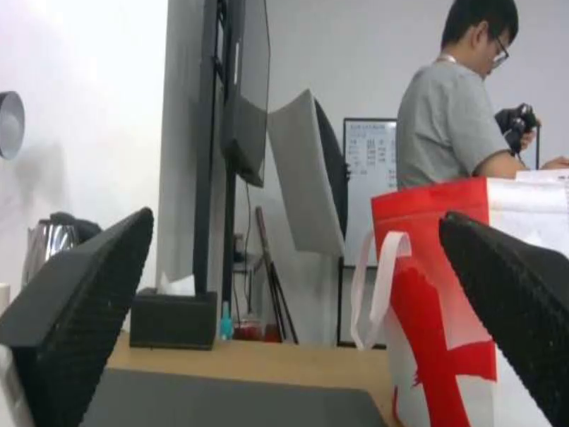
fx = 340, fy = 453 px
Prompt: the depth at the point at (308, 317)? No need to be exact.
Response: Approximately 3.43 m

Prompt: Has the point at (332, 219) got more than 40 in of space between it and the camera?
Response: Yes

